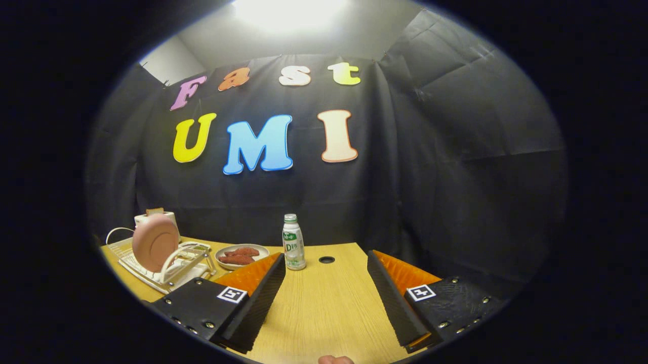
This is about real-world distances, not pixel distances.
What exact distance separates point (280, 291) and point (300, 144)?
63.1cm

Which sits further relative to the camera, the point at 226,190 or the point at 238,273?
the point at 226,190

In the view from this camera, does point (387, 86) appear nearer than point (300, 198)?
No

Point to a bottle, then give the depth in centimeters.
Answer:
(293,242), 42.4 centimeters

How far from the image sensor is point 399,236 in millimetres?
725

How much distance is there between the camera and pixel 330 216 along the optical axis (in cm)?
69.6

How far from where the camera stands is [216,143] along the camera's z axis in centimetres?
64.5

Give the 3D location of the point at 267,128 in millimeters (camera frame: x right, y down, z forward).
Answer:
(-282, -318, 678)

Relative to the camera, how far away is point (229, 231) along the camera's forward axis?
639 millimetres

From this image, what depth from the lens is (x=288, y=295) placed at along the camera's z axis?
0.301 metres

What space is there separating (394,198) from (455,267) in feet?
1.523

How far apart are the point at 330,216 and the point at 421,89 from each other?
2.506 ft

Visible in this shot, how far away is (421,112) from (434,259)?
0.681 metres

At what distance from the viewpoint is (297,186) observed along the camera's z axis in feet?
2.246

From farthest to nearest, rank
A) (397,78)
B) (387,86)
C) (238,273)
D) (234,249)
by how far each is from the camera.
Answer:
1. (387,86)
2. (397,78)
3. (234,249)
4. (238,273)

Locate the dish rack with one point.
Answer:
(167, 268)

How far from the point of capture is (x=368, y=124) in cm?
72.5

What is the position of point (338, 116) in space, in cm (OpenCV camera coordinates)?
(4.7, -39.5, 71.8)

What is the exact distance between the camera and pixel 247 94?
673mm
